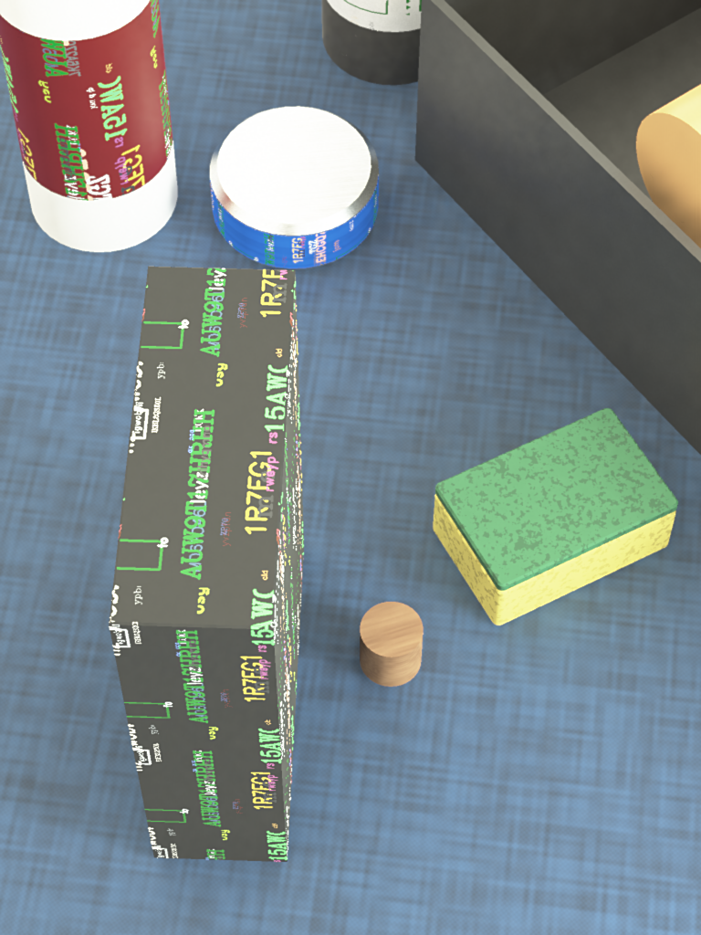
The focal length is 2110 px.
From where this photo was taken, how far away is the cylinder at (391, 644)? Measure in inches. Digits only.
36.1
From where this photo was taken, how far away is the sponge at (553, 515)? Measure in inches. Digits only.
37.0
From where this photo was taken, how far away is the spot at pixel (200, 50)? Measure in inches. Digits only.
45.2
